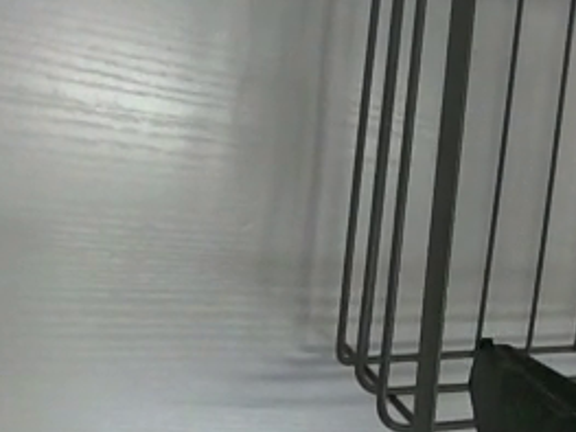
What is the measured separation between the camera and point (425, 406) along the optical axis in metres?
0.275

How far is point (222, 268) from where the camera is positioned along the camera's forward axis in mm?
355

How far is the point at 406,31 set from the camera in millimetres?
375

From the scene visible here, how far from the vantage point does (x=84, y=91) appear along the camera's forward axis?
1.049ft

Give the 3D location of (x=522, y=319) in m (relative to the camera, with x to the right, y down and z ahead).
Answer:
(0.115, 0.051, 0.424)

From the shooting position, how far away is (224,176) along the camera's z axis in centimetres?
34.9

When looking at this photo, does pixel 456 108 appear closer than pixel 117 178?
Yes

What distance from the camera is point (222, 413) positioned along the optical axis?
1.195 feet

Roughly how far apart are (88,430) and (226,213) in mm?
104

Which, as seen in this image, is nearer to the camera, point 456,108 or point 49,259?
point 456,108

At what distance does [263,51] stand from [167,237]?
0.084m

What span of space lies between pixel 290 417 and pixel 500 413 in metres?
0.258

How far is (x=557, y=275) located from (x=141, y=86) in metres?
0.229

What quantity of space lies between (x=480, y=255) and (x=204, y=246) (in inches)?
5.42

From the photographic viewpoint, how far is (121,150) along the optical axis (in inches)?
12.96

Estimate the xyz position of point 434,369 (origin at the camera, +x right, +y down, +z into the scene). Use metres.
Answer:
(0.047, 0.049, 0.274)

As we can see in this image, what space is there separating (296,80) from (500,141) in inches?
4.23

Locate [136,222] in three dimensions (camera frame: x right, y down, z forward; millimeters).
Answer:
(-59, 3, 336)

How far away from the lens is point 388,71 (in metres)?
0.350

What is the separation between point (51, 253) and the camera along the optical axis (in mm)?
324

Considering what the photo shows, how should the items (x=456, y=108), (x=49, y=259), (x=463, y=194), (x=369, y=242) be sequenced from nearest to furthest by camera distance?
(x=456, y=108), (x=49, y=259), (x=369, y=242), (x=463, y=194)

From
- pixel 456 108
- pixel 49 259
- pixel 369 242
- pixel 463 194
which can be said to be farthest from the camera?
pixel 463 194
